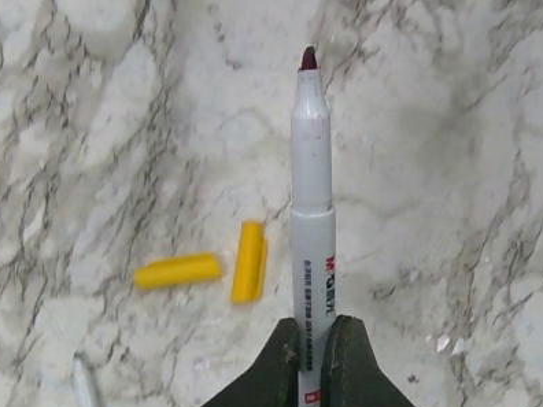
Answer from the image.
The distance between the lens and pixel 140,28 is 13.7 in.
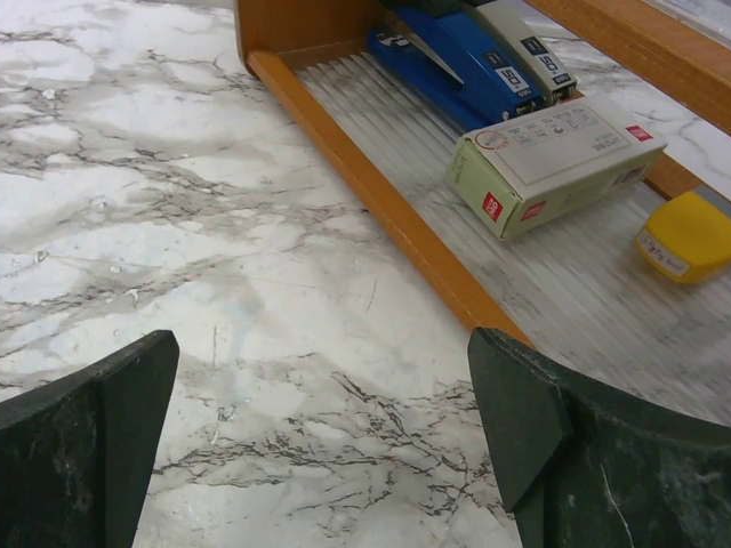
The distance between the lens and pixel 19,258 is 9.9 in.
